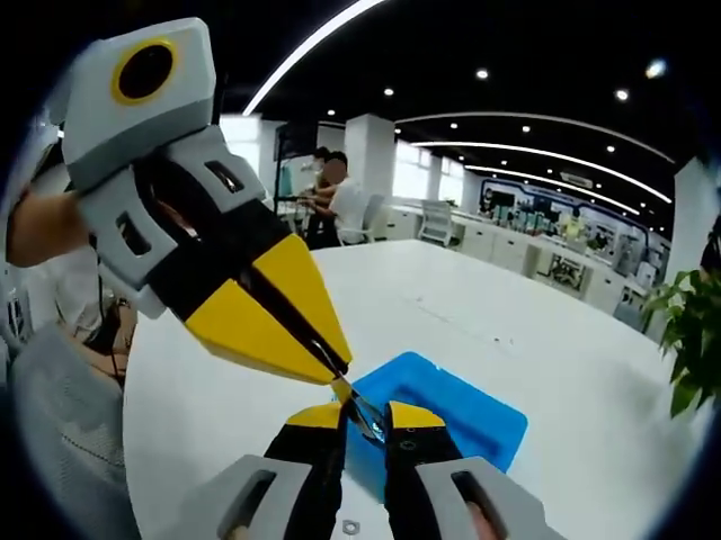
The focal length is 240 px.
how far is it the spot at pixel [263, 405] to the tweezers at [350, 396]
1) 21 cm
2) 11 cm
Answer: 1
What distance is the tweezers at [350, 396] from the camera at?
1) 9 cm
2) 18 cm
3) 2 cm
4) 4 cm
Answer: 1
Tell me which of the spot at pixel [268, 180] and the spot at pixel [406, 212] is more distant from the lens.
1) the spot at pixel [406, 212]
2) the spot at pixel [268, 180]
Answer: 2
Let me know the depth of the spot at pixel [410, 327].
1) 166 cm
2) 105 cm
3) 67 cm
4) 42 cm
Answer: 4
Find the depth of the spot at pixel [263, 405].
1) 24 cm
2) 49 cm
3) 34 cm
Answer: 1
How far back from the lens is the spot at pixel [442, 304]?
1) 13 cm
2) 52 cm
3) 26 cm
Answer: 2
